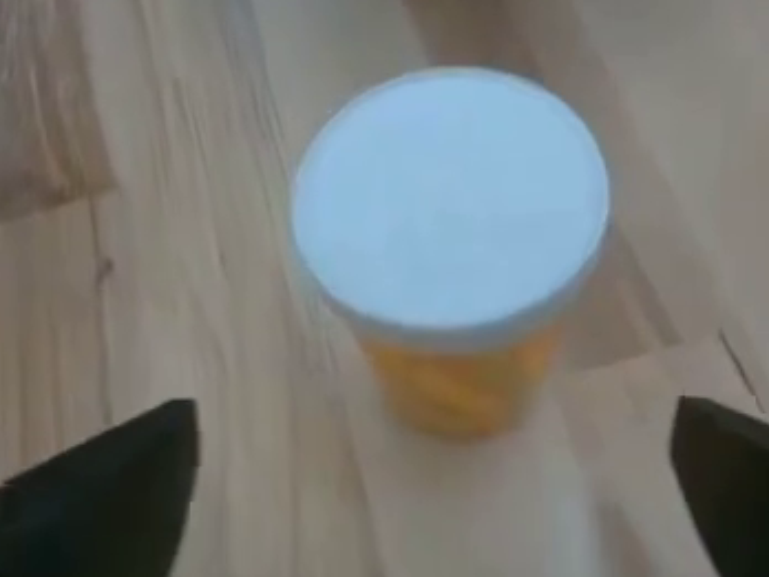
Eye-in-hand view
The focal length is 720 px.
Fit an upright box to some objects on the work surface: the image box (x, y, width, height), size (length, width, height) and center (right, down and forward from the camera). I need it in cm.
1. orange pill bottle: [292, 69, 318, 371]; [4.4, 4.3, 6.3]; [1.3, 0.0, 13.3] cm

